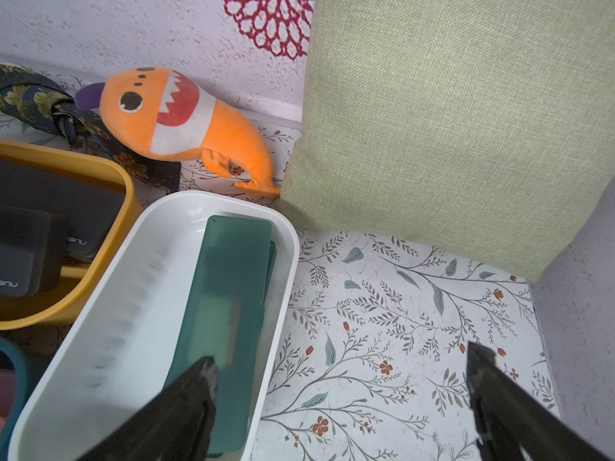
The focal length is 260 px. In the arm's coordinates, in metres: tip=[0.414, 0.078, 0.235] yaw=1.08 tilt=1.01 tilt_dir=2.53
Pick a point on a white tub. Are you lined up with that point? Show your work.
White tub: pixel (108, 368)
Where the gripper would land if lowered straight down: (305, 383)
Offset right in the picture ≈ -0.188 m
Offset up in the picture ≈ 0.008 m
Picture right, in the arm's axes = (cos(yaw), sin(yaw)) = (cos(1.08), sin(1.08)) = (0.471, 0.882)
Picture up, in the arm's axes = (-sin(yaw), cos(yaw)) = (-0.882, 0.471)
Move = offset right × picture right + offset up × picture up = -0.188 × (0.471, 0.882) + 0.008 × (-0.882, 0.471) = (-0.096, -0.162) m
Target = tip + move = (0.414, 0.078) + (-0.096, -0.162) = (0.318, -0.084) m
Distance to move = √((-0.096)² + (-0.162)²) = 0.188 m
Lined up (within 0.02 m)? 0.188 ≥ 0.02, so no
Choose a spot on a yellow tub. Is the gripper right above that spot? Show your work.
Yellow tub: pixel (52, 308)
Where the gripper would land if lowered straight down: (305, 383)
Offset right in the picture ≈ -0.212 m
Offset up in the picture ≈ 0.045 m
Picture right, in the arm's axes = (cos(yaw), sin(yaw)) = (cos(1.08), sin(1.08)) = (0.471, 0.882)
Picture up, in the arm's axes = (-sin(yaw), cos(yaw)) = (-0.882, 0.471)
Move = offset right × picture right + offset up × picture up = -0.212 × (0.471, 0.882) + 0.045 × (-0.882, 0.471) = (-0.140, -0.166) m
Target = tip + move = (0.414, 0.078) + (-0.140, -0.166) = (0.274, -0.088) m
Distance to move = √((-0.140)² + (-0.166)²) = 0.217 m
Lined up (within 0.02 m)? 0.217 ≥ 0.02, so no
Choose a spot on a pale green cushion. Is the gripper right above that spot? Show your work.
Pale green cushion: pixel (480, 109)
Where the gripper would land if lowered straight down: (305, 383)
Offset right in the picture ≈ 0.131 m
Offset up in the picture ≈ 0.201 m
Picture right, in the arm's axes = (cos(yaw), sin(yaw)) = (cos(1.08), sin(1.08)) = (0.471, 0.882)
Picture up, in the arm's axes = (-sin(yaw), cos(yaw)) = (-0.882, 0.471)
Move = offset right × picture right + offset up × picture up = 0.131 × (0.471, 0.882) + 0.201 × (-0.882, 0.471) = (-0.116, 0.210) m
Target = tip + move = (0.414, 0.078) + (-0.116, 0.210) = (0.298, 0.288) m
Distance to move = √((-0.116)² + 0.210²) = 0.240 m
Lined up (within 0.02 m)? 0.240 ≥ 0.02, so no
